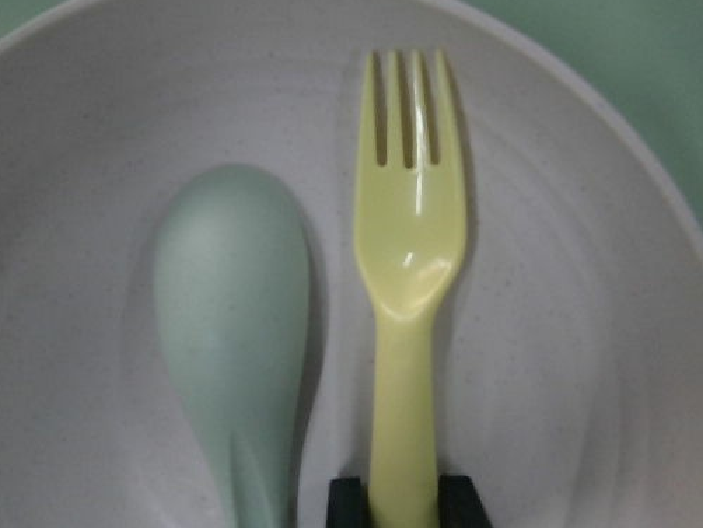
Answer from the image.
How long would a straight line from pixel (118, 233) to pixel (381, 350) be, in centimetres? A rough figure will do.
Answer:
7 cm
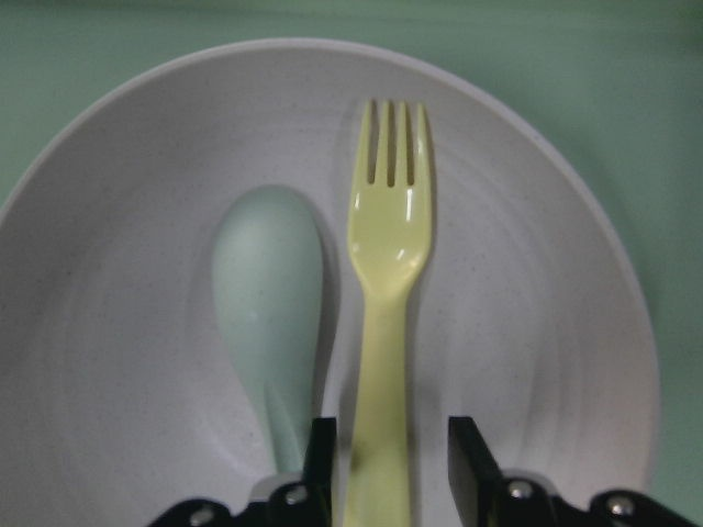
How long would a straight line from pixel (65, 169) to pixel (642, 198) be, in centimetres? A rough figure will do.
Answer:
17 cm
